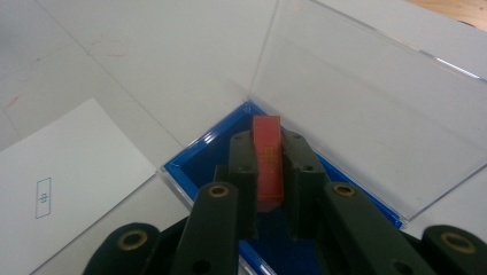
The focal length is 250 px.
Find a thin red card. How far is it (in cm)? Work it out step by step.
Pixel: (268, 159)
Edges: (267, 116), (269, 209)
Size in pixels = sqrt((269 - 267)^2 + (209 - 116)^2) = 93 px
Real size: about 3.9 cm
Distance = focal length * real size / size in pixels = 250 * 3.9 / 93 = 10.5 cm
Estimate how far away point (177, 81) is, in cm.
23.6
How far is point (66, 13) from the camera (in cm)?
30.4
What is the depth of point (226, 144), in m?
0.179
